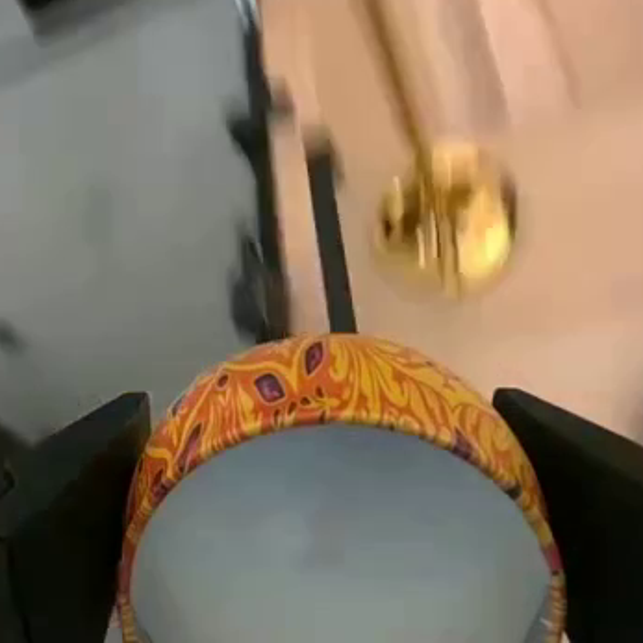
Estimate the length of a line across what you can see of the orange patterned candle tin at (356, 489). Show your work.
Real size ≈ 5.4 cm
Edges: (132, 489), (538, 489)
Size in the image = 538 - 132 = 406 px
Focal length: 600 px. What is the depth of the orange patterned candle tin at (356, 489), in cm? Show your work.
Depth = focal length * real size / size in the image = 600 * 5.4 / 406 = 8.0 cm
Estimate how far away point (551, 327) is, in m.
0.249
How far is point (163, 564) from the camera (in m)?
0.080
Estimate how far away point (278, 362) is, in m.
0.086
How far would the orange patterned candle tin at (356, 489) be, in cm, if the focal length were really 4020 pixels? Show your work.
Depth = focal length * real size / size in the image = 4020 * 5.4 / 406 = 53.5 cm
